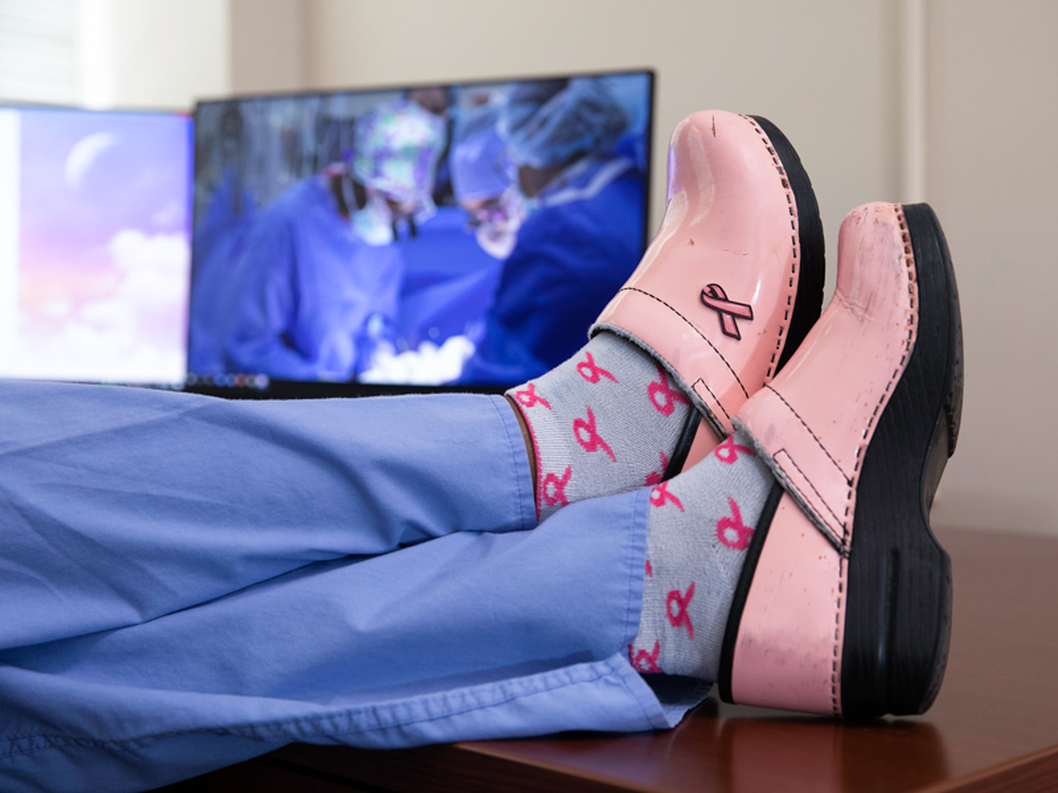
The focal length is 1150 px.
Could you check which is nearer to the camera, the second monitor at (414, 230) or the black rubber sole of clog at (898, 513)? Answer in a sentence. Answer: Of the second monitor at (414, 230) and the black rubber sole of clog at (898, 513), the one in front from the camera's view is the black rubber sole of clog.
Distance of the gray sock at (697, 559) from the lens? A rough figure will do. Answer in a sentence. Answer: The gray sock at (697, 559) appears at a camera distance of 54 cm.
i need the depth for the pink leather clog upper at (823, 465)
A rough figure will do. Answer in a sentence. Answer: The range from the camera to the pink leather clog upper at (823, 465) is 55 cm.
